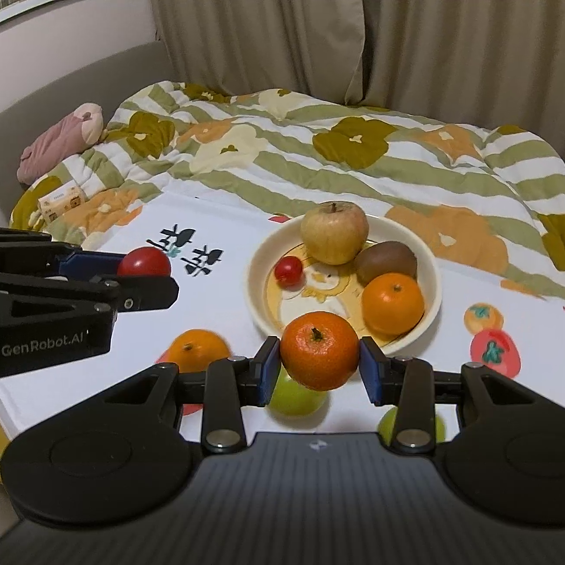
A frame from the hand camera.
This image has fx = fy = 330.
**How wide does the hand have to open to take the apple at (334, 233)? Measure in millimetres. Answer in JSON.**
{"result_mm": 71}

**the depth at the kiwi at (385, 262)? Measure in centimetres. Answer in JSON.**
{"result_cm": 32.0}

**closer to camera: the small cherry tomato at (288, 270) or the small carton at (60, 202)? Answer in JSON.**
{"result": "small cherry tomato"}

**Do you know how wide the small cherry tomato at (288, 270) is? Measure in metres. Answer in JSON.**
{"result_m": 0.029}

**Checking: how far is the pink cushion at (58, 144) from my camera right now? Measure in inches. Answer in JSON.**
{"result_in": 32.3}

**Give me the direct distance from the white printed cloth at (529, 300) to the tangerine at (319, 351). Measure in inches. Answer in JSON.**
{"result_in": 12.5}

